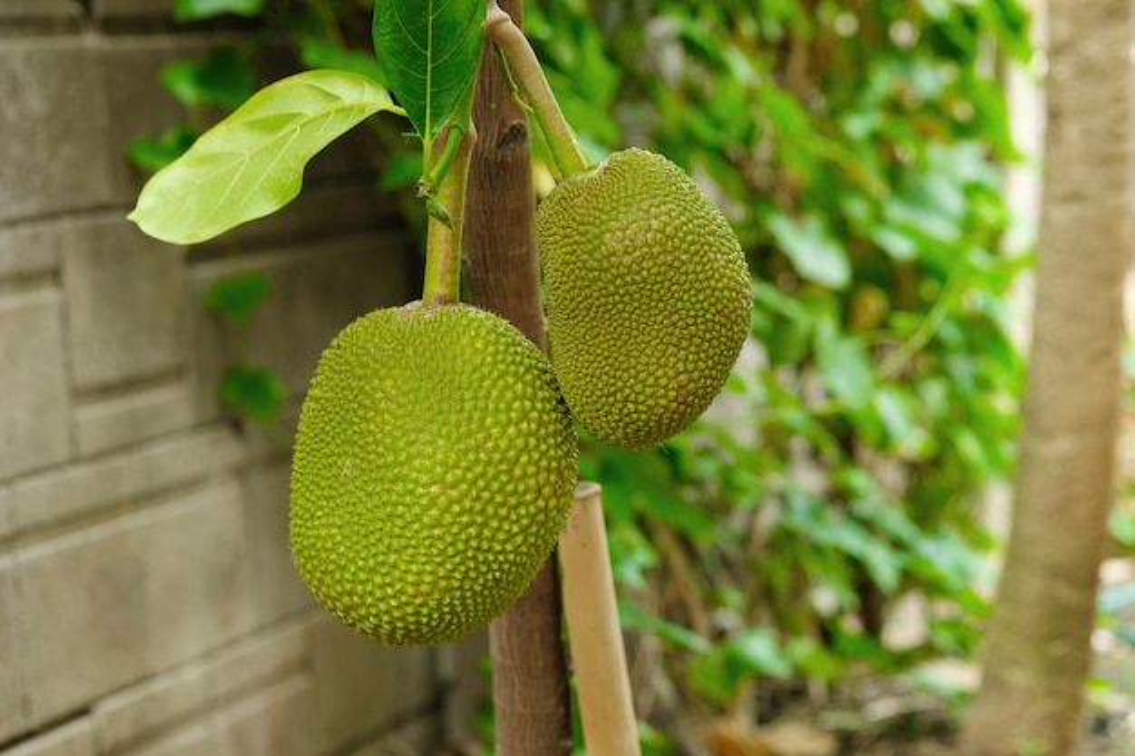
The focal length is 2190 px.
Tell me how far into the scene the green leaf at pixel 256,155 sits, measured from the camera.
1.38 m
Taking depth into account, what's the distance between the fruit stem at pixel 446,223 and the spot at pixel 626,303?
0.12 m
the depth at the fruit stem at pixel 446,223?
1.35 m
